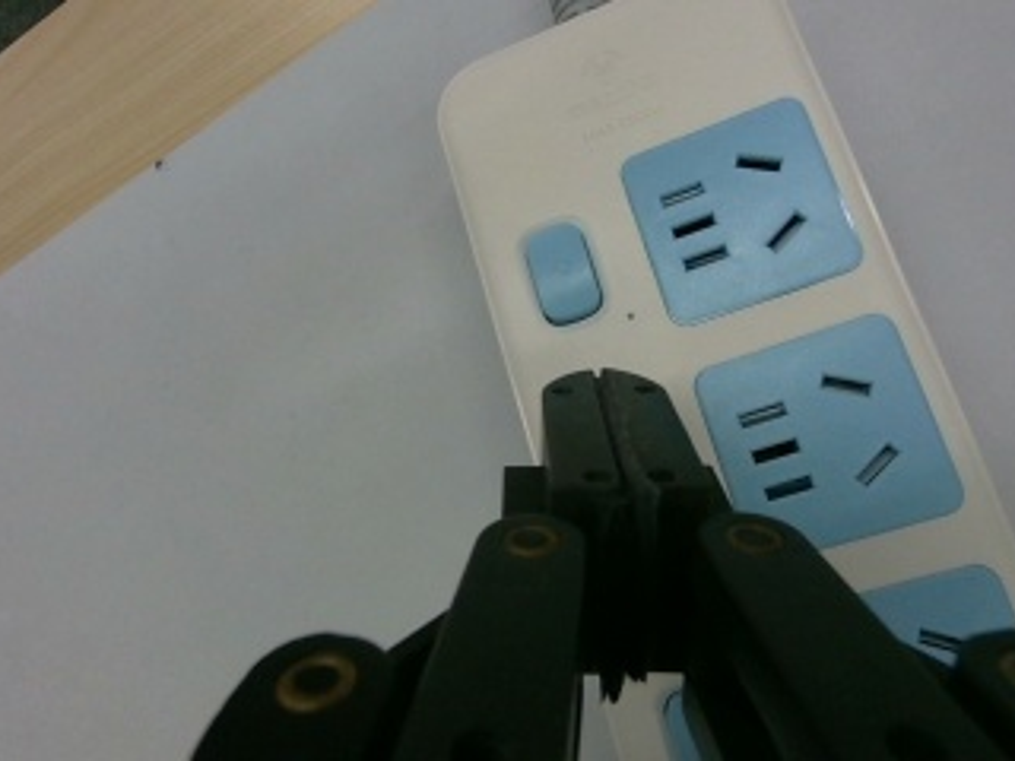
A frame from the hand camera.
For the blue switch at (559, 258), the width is 1.1 centimetres.
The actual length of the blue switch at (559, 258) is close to 1.9 centimetres.
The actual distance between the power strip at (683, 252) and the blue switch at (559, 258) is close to 2.2 centimetres.
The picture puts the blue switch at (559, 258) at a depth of 12.7 centimetres.
